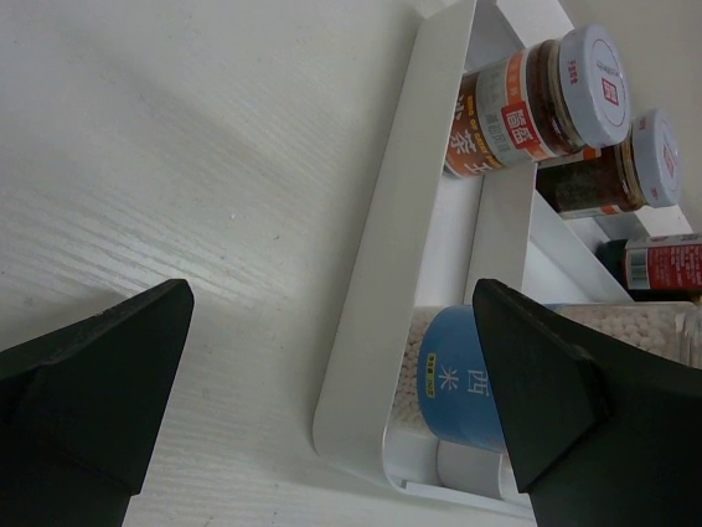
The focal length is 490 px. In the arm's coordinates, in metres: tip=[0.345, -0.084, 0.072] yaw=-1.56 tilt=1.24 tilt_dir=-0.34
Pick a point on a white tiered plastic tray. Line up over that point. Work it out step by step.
White tiered plastic tray: pixel (442, 232)
Where the gripper would land: (229, 301)
Offset right in the image: about 0.140 m
Offset up in the image: about 0.048 m
Image right, in the arm's axes = (cos(yaw), sin(yaw)) = (cos(-1.56), sin(-1.56)) = (0.011, -1.000)
Image up, in the arm's axes = (-sin(yaw), cos(yaw)) = (1.000, 0.011)
Move = offset right * image right + offset up * image up = 0.140 * (0.011, -1.000) + 0.048 * (1.000, 0.011) = (0.050, -0.139) m
New position = tip + move = (0.345, -0.084) + (0.050, -0.139) = (0.395, -0.223) m
Length of the move = sqrt(0.050^2 + (-0.139)^2) = 0.148 m
Lined up already (within 0.02 m)? 0.148 >= 0.02, so no
